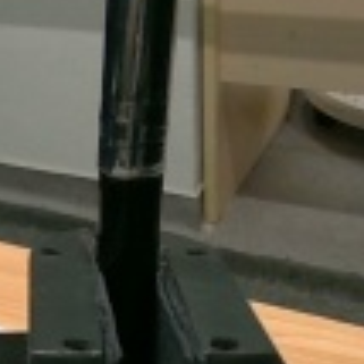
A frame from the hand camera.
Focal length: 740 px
<question>The point at [335, 148] and the point at [56, 168]: which one is nearer to the camera?</question>
<answer>The closer one is the point at [56, 168].</answer>
<question>Estimate how far from the lens the point at [351, 284] is. Measure in meters.</question>
<answer>Somewhere near 1.42 meters.</answer>
<question>From the point at [351, 284], how far is the point at [178, 59]? Measure in meters.</question>
<answer>Straight line: 0.53 meters.</answer>
<question>From where the camera stands, is the point at [178, 59] or the point at [328, 324] closer?</question>
<answer>The nearer one is the point at [328, 324].</answer>
<question>If I'm looking through this camera, how far away is the point at [266, 83]? Measure in meters.</question>
<answer>Estimated at 1.43 meters.</answer>
<question>Find the depth of the point at [287, 300]. Measure in meters.</question>
<answer>Looks like 1.38 meters.</answer>
<question>Not the pixel distance, the real one: how far is the point at [266, 83] from the point at [287, 300]? Measure in meters.</question>
<answer>About 0.40 meters.</answer>
